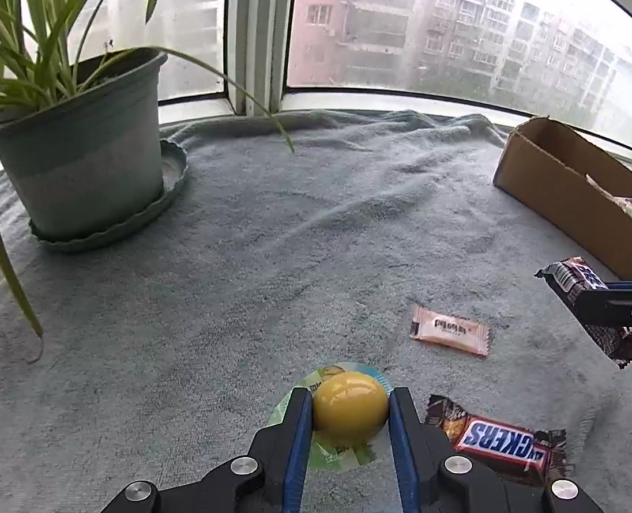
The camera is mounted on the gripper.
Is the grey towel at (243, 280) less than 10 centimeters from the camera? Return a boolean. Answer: false
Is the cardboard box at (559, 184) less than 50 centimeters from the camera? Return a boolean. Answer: true
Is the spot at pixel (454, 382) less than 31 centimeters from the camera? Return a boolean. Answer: true
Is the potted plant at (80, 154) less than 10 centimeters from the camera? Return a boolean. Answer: false
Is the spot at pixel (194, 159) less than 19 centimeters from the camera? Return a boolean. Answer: false
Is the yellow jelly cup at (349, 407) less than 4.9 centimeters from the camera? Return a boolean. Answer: false
